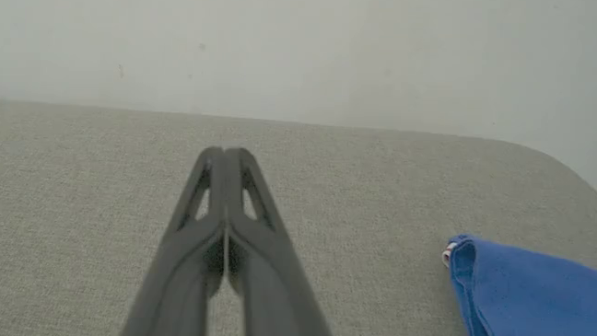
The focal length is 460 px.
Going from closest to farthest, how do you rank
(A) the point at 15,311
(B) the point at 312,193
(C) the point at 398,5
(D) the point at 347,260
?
(A) the point at 15,311, (D) the point at 347,260, (B) the point at 312,193, (C) the point at 398,5

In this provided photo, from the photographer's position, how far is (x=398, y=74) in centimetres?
66.0

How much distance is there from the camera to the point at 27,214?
324mm

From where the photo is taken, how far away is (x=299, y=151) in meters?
0.457

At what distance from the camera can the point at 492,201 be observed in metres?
0.432

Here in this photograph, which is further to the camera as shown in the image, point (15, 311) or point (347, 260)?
point (347, 260)

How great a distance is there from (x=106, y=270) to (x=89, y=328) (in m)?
0.041

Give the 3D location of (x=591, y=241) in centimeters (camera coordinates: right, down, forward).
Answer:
(23.5, 5.7, 41.2)

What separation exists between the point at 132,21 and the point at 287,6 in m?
0.223

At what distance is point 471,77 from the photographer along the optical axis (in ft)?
2.185

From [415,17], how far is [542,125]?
0.255 metres

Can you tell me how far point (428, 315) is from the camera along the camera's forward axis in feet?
1.016

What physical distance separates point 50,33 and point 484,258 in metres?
0.617

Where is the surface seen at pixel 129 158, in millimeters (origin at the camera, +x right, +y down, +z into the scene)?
(-155, -7, 403)

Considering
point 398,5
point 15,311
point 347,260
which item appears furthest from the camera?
point 398,5

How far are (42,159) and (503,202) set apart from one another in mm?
413

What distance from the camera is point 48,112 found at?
47.1 centimetres

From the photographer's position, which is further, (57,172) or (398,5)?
(398,5)

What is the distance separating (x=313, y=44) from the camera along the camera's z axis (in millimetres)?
632

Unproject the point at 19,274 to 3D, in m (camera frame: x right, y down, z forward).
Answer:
(-0.179, 0.070, 0.280)

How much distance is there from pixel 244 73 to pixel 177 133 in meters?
0.226

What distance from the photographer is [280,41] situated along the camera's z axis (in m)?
0.628
